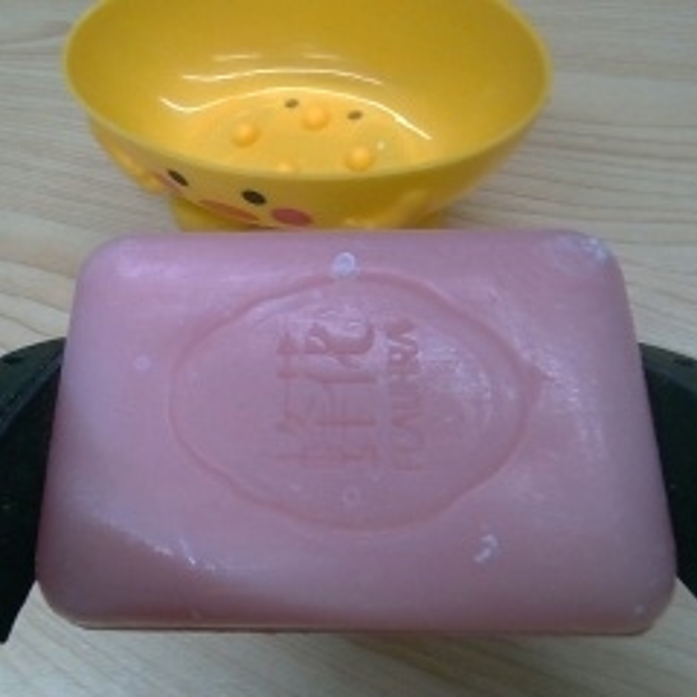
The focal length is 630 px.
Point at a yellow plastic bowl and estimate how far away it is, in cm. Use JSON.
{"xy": [297, 111], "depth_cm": 18.4}
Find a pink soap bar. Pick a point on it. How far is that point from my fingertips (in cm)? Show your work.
Where the fingertips would meet: at (336, 384), depth ≈ 11.2 cm
Pink soap bar: at (352, 439), depth ≈ 7.4 cm
Ahead = object depth - fingertip depth = 7.4 - 11.2 = -3.8 cm
Right of the fingertips ≈ -0.1 cm
Down from the fingertips ≈ 0.4 cm
Total distance = √(ahead² + right² + down²) = √((-3.8)² + (-0.1)² + 0.4²) = 3.8 cm
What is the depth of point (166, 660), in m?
0.15
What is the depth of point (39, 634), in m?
0.16
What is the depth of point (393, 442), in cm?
7.4
